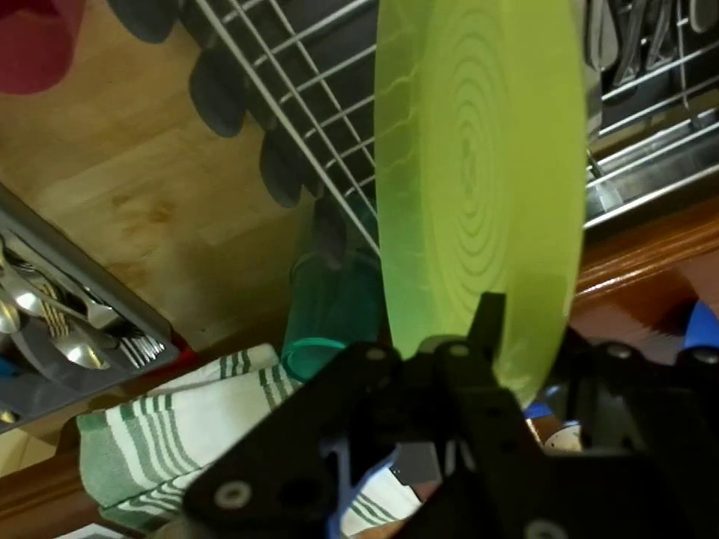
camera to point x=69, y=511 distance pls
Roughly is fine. 21 inches or so.
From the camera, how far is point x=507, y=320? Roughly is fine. Depth: 5 inches.
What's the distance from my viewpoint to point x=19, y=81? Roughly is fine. It's 13 inches away.
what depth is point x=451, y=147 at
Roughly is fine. 9 inches.
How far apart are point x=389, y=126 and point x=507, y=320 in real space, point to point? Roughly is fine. They're about 6 inches apart.
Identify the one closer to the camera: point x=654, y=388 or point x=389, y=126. Looks like point x=654, y=388.
